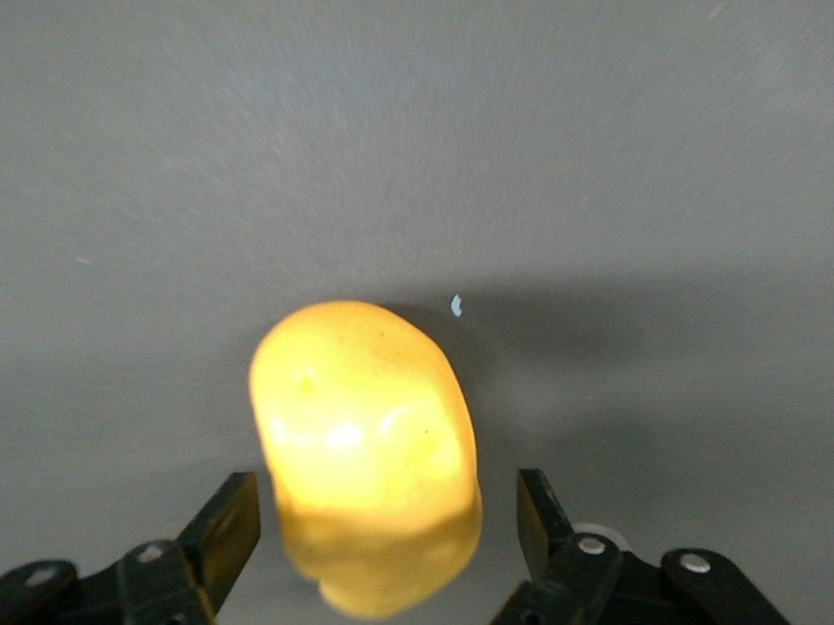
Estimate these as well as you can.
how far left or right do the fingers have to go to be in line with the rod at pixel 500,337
Not found.
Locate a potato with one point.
365,443
